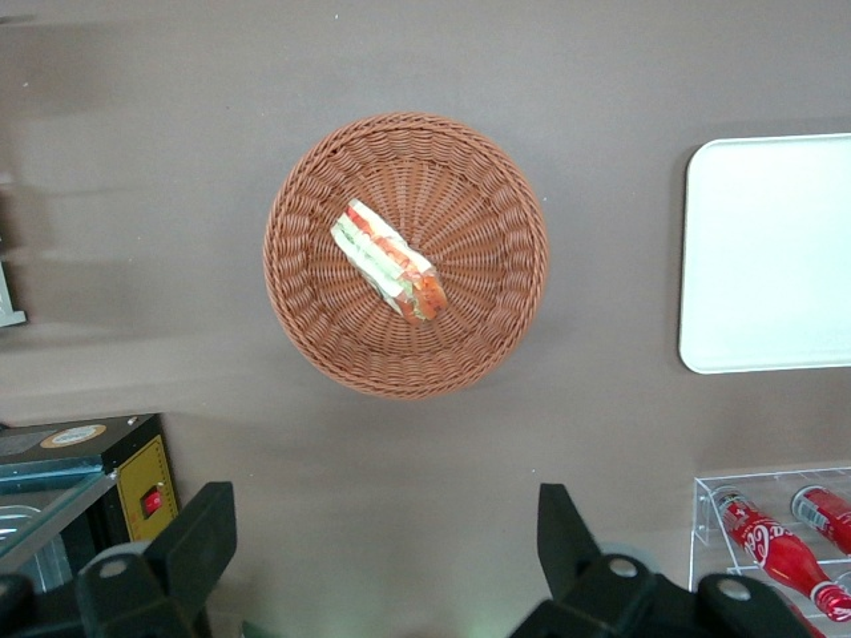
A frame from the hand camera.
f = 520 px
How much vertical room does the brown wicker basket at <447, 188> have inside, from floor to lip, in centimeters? 4.7
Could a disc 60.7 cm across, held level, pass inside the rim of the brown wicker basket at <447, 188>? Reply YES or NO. NO
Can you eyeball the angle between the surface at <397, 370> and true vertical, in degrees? 37
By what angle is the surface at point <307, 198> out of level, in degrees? 62
